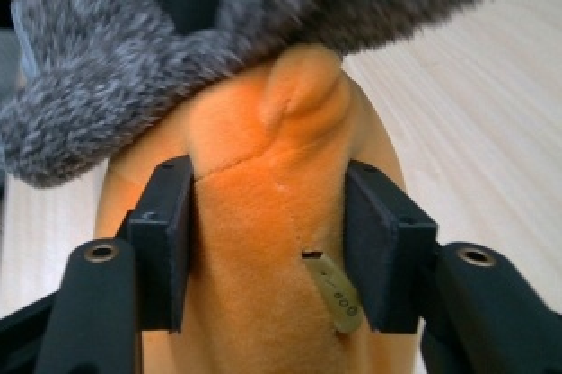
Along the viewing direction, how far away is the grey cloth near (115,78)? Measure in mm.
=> 101
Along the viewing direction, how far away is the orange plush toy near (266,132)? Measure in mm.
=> 95
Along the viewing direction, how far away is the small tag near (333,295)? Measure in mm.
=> 83
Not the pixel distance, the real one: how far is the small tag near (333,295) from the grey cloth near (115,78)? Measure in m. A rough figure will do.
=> 0.07
